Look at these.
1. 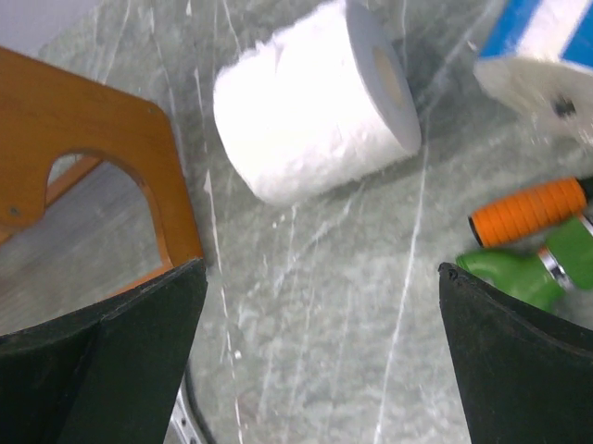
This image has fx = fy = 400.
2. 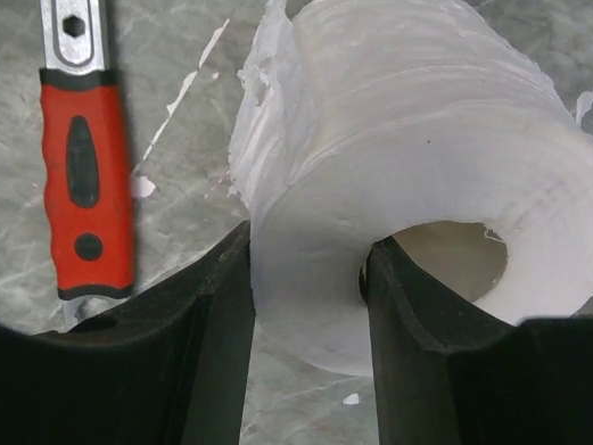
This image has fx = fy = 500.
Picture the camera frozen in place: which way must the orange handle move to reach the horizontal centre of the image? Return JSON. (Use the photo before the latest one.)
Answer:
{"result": "left"}
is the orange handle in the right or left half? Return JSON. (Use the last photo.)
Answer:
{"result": "left"}
